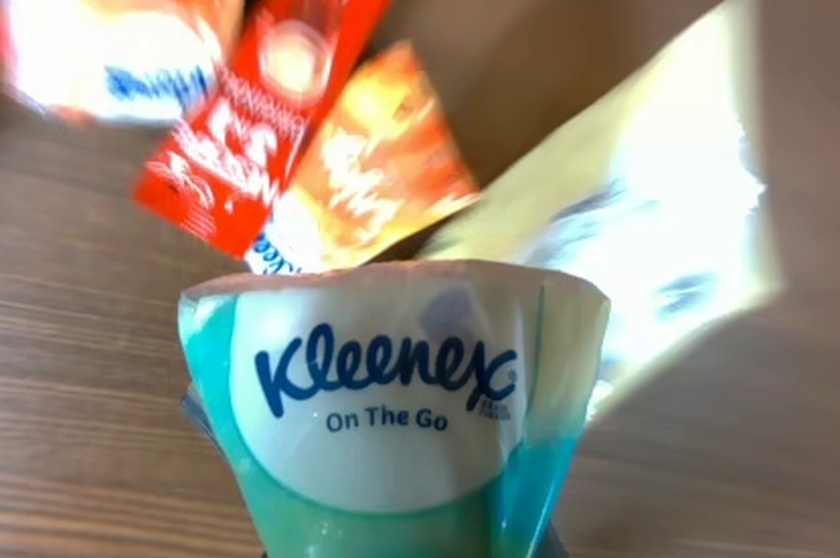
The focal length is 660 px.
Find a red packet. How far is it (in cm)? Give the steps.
Location: (215, 182)
Edge pixels: (237, 47), (333, 103)
Apparent span = sqrt((333 - 237)^2 + (103 - 47)^2) = 111 px
Physical span ≈ 3.0 cm
Depth = focal length * physical span / apparent span = 660 * 3.0 / 111 = 17.8 cm
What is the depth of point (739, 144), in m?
0.274
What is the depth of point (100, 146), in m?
0.200
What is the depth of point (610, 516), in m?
0.321
